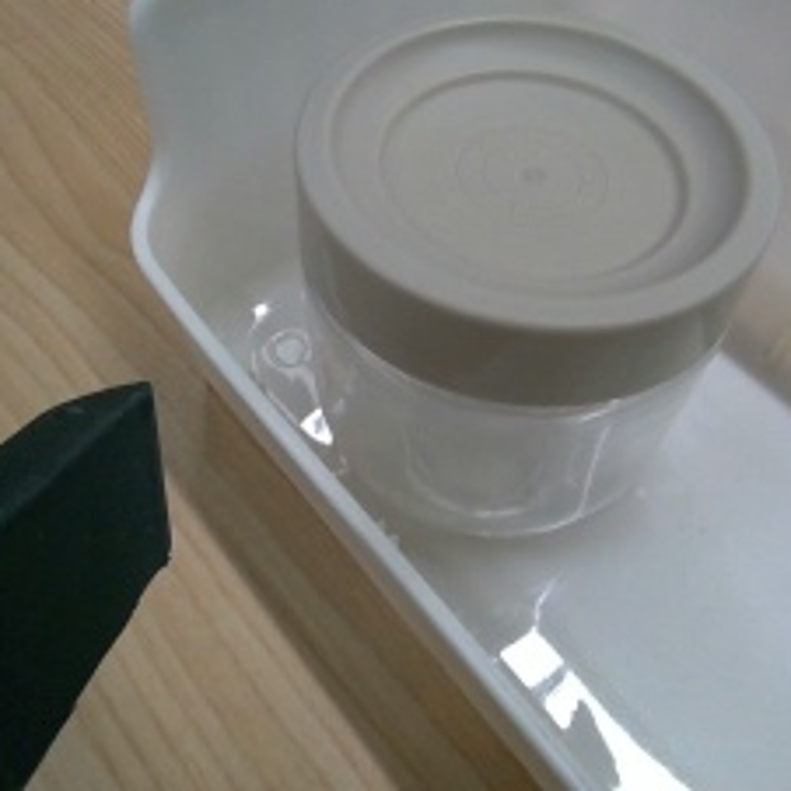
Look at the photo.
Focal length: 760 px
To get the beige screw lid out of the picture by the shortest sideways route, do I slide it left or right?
right
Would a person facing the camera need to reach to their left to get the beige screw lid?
yes
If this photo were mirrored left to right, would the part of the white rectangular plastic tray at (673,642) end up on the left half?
yes
